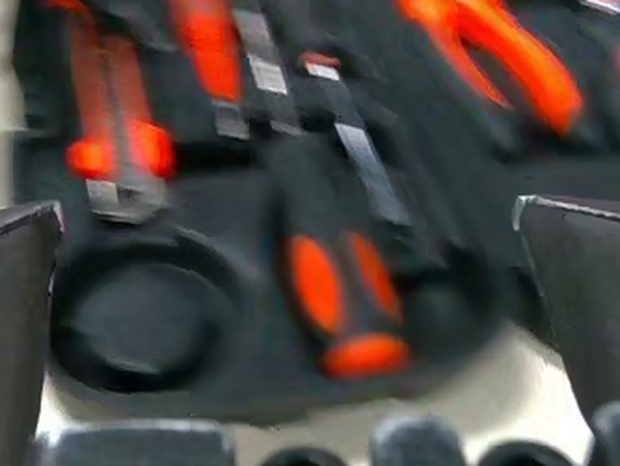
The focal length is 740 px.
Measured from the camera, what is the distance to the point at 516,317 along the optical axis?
8.79 inches

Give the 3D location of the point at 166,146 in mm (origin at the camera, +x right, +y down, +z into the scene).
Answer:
(-49, -30, 249)

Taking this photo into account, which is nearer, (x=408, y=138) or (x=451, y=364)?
(x=451, y=364)

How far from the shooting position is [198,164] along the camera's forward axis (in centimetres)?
25.2

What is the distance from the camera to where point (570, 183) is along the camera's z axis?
257 millimetres

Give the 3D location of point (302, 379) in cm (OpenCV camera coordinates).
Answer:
(-0.2, 3.9, 19.9)

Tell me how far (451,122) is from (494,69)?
4.8 centimetres

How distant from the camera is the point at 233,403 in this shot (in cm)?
19.0

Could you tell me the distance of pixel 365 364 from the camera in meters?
0.202

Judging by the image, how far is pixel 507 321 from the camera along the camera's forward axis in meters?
0.219

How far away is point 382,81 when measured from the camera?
0.279 meters

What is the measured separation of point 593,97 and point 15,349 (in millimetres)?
260

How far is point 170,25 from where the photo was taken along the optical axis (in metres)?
0.290

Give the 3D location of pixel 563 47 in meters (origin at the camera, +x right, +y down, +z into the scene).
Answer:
(0.102, -0.076, 0.307)

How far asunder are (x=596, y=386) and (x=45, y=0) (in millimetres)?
261

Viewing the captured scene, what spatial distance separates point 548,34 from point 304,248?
162 mm

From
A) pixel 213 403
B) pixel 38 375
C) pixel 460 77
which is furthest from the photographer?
pixel 460 77

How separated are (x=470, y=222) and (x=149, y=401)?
11.4cm

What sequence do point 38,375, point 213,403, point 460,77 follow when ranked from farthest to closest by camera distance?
point 460,77
point 213,403
point 38,375

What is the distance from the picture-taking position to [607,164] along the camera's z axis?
0.264 m

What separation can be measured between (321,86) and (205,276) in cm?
9.7

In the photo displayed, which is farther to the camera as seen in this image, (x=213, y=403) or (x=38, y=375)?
(x=213, y=403)

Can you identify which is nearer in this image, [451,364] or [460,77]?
[451,364]
